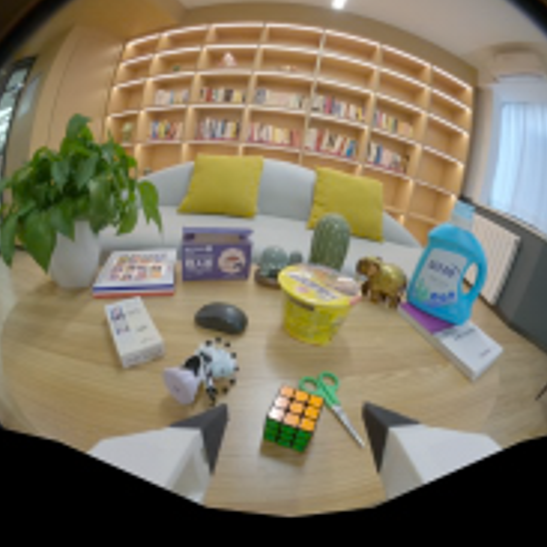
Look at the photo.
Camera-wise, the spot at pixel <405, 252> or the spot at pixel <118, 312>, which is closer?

The spot at pixel <118, 312>

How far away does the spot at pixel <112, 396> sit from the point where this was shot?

27.5cm

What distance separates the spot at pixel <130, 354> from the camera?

32.4cm

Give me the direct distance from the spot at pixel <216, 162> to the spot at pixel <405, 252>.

111.2cm

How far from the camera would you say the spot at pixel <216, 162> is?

130.8cm

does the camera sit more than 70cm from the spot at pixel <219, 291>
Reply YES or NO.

NO

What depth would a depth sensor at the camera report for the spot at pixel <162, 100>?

218.6cm

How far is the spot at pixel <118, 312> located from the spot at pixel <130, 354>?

10.9cm

